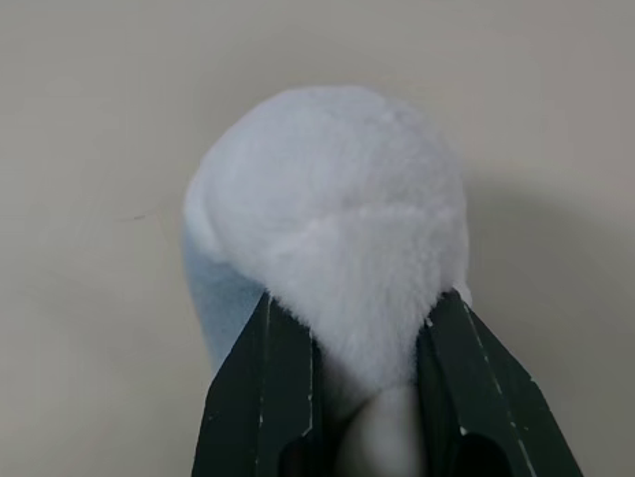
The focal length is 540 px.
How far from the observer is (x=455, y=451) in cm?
6.3

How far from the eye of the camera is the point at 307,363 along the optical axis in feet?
0.21

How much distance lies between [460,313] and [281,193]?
29 mm

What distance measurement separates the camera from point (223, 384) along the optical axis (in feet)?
0.21

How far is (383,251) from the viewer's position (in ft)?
0.23

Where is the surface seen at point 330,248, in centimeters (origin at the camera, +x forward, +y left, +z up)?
(7.0, -0.2, -0.1)

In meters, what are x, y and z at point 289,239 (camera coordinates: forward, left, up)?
(0.073, 0.004, 0.000)

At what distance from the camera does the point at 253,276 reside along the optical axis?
78mm

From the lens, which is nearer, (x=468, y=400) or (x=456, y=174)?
(x=468, y=400)

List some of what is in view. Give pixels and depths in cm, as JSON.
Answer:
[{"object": "fluffy white toy", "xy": [329, 218], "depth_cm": 7.2}]

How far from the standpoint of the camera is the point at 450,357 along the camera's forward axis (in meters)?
0.07

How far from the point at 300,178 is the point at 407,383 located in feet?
0.10

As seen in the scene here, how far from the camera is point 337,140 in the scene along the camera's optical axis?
77 millimetres

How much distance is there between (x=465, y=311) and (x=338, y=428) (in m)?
0.02

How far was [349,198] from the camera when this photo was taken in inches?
2.87

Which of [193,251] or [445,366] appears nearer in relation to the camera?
[445,366]

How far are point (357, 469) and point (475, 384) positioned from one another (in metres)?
0.02
